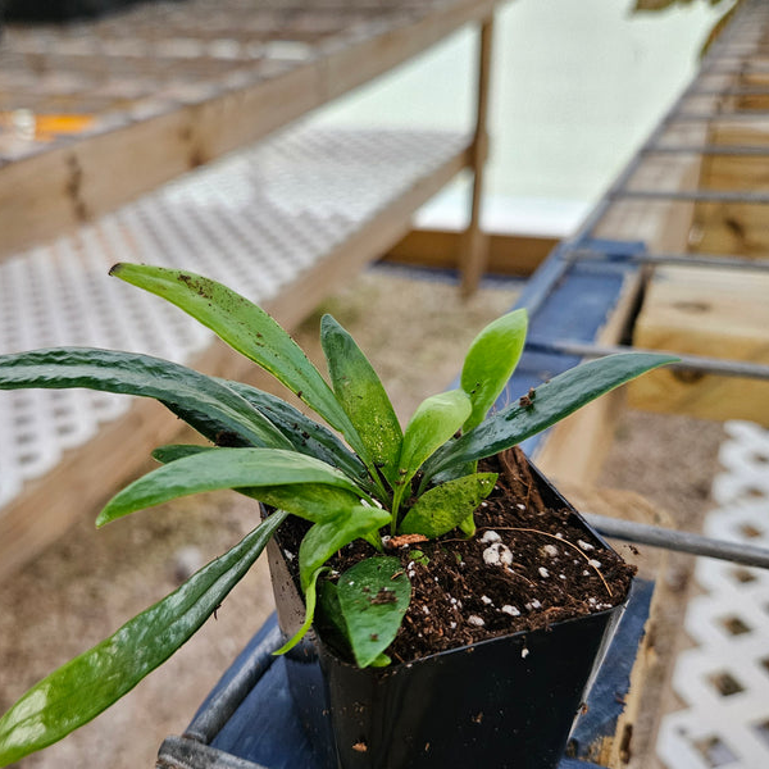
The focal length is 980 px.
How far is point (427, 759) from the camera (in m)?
0.259
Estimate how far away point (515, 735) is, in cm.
26.7
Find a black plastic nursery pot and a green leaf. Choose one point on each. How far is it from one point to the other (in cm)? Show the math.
Black plastic nursery pot: pixel (450, 709), depth: about 25.2 cm
Green leaf: pixel (119, 377), depth: about 24.1 cm
Gap in the image plane: about 11.8 cm
Depth gap = 25.2 - 24.1 = 1.1 cm
Distance = sqrt(gap in the image plane^2 + depth gap^2) = sqrt(11.8^2 + 1.1^2) = 11.9 cm
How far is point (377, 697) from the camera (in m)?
0.239
